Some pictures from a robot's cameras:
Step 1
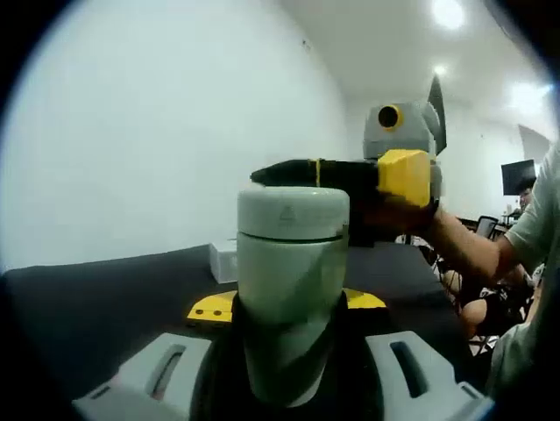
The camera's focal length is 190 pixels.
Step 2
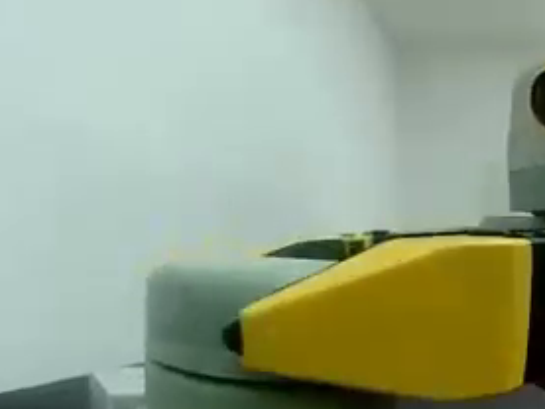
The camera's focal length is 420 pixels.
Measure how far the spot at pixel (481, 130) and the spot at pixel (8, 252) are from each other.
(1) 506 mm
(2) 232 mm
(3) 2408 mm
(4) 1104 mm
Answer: 3
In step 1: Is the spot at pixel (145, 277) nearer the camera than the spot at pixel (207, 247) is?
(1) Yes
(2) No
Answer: 1
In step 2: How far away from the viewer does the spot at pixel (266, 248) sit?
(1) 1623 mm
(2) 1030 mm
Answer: 2
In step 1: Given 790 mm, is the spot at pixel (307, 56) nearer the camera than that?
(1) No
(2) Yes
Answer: 1
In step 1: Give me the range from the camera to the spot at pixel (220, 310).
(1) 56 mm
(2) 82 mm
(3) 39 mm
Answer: 2
